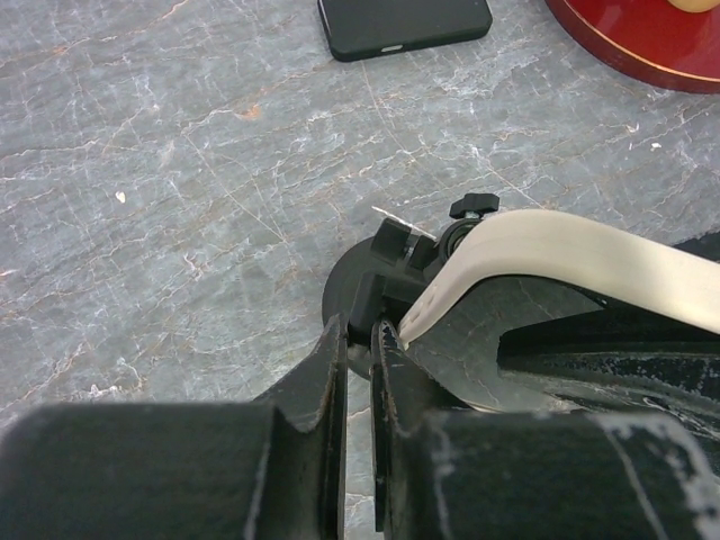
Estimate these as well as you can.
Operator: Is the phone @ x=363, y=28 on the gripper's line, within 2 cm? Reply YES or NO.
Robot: NO
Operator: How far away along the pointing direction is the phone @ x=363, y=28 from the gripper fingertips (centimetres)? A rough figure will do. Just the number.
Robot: 33
